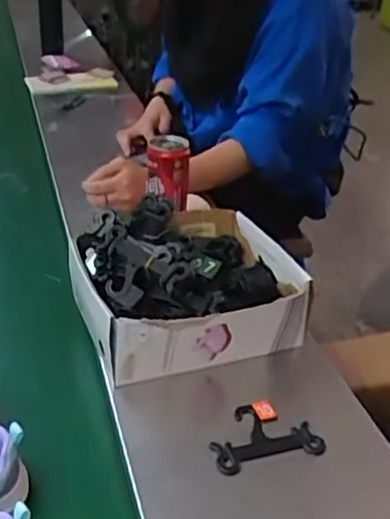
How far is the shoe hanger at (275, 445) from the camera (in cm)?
59.4
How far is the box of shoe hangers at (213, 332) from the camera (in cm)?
71.1
